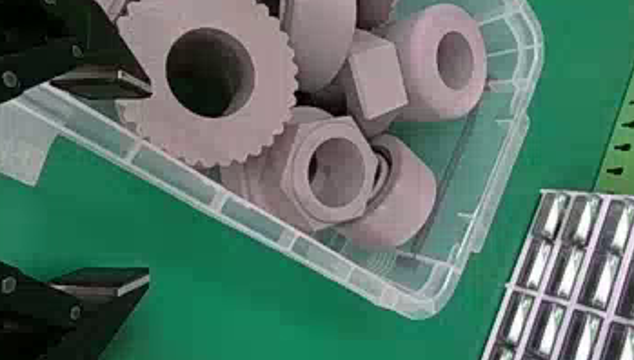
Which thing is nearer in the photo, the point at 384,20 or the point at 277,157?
the point at 277,157

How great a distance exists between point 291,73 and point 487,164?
0.616 feet

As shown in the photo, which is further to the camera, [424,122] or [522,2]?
[424,122]

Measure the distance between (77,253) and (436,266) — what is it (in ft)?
0.898

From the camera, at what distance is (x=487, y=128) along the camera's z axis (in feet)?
1.143

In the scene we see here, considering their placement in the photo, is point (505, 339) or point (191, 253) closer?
point (191, 253)

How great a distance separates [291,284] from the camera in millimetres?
385

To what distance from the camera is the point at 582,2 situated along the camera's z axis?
2.114 ft

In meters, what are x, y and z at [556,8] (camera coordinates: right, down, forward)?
(0.374, -0.268, 0.608)

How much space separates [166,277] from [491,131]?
0.998ft

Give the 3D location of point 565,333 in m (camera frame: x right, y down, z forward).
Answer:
(0.312, 0.193, 0.485)

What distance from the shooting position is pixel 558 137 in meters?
0.629

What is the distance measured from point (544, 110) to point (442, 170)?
1.144 feet

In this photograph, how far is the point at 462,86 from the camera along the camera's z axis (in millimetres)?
349

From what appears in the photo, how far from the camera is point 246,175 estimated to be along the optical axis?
0.954ft

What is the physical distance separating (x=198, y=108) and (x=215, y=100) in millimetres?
15

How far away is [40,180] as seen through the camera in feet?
0.913

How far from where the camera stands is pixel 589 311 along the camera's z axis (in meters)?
0.478

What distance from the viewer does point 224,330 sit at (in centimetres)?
35.0

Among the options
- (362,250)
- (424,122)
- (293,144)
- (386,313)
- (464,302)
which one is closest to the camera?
(293,144)

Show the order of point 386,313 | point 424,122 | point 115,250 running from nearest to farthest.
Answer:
1. point 115,250
2. point 424,122
3. point 386,313

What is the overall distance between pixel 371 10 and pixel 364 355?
0.357m

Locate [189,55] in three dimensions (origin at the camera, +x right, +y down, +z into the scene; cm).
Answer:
(-8.5, -8.3, 26.2)
